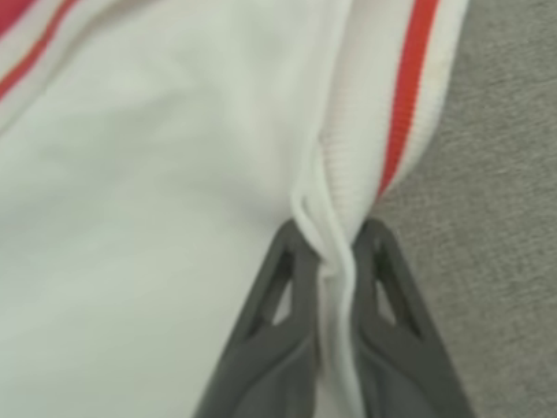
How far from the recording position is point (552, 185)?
0.527ft

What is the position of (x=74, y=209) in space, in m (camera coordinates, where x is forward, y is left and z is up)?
(0.141, 0.042, 0.000)

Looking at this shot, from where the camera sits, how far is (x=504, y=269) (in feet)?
0.506

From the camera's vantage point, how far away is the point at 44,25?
14.2cm

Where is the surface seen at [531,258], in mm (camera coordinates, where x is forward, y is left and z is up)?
(155, -59, -11)

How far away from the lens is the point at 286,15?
130 millimetres

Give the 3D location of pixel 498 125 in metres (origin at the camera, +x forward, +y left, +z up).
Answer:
(0.166, -0.055, 0.021)

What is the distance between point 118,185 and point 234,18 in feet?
0.136

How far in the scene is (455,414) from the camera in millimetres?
69

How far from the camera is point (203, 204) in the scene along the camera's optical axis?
0.136 m

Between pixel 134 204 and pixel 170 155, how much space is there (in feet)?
0.041

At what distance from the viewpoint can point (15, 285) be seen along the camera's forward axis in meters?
0.139

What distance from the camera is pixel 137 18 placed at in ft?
0.458

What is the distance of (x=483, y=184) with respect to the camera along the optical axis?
0.526ft
